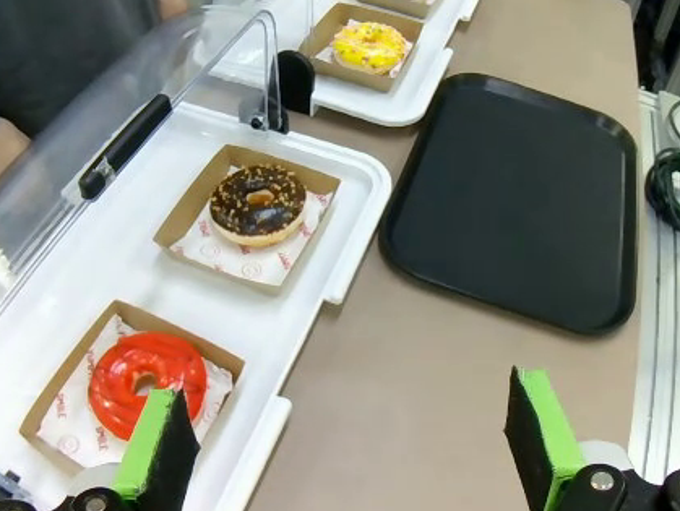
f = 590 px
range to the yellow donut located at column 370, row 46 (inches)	28.4
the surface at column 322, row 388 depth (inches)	18.7
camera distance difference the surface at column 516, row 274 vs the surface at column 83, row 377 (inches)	4.3
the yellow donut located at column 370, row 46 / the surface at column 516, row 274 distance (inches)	14.0
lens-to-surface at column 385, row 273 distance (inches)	21.6
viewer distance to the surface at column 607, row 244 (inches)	23.2
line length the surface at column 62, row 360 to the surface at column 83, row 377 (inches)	1.2
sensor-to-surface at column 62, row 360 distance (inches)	18.3
